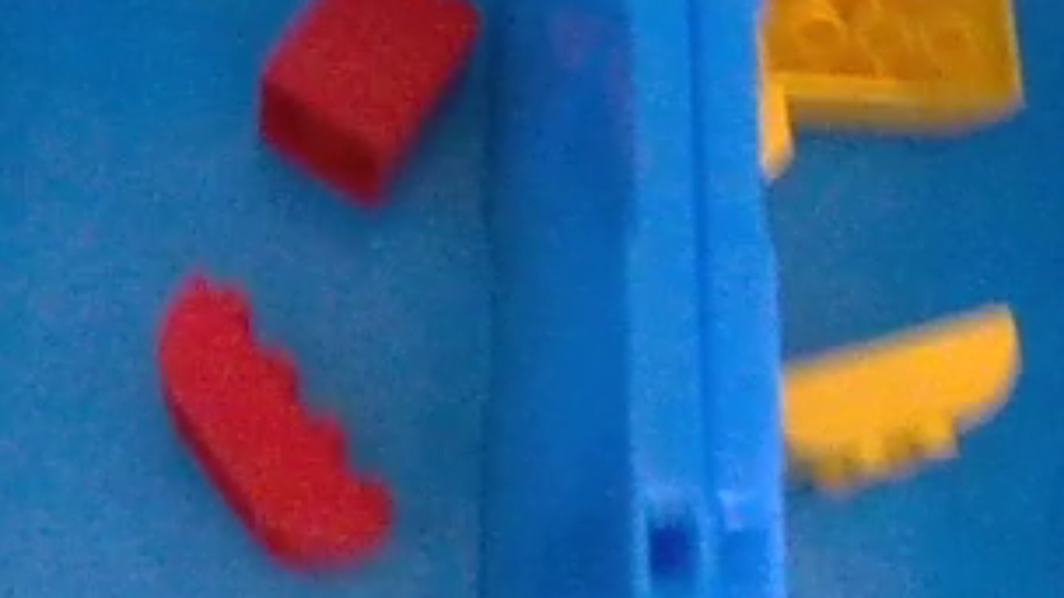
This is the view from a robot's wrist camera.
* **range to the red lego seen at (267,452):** 265 mm
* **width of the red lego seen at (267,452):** 22 mm
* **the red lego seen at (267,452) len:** 61 mm
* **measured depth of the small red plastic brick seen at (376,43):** 289 mm
